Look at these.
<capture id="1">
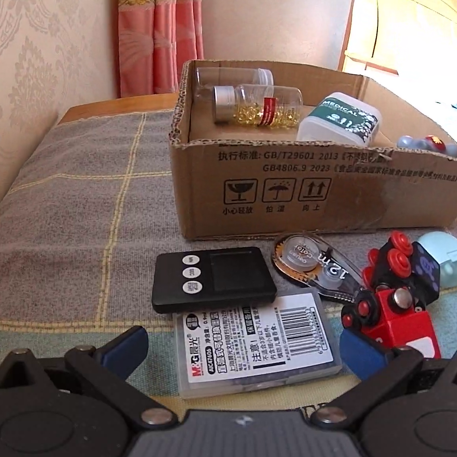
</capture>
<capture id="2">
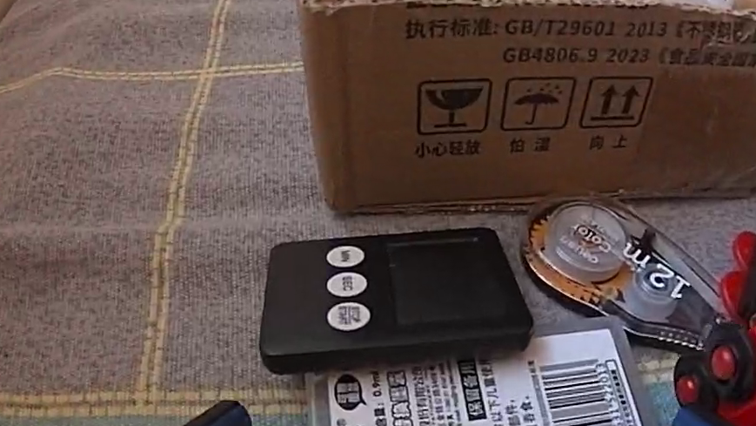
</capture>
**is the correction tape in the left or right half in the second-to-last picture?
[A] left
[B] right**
B

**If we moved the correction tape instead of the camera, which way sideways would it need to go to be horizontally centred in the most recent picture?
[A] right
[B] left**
B

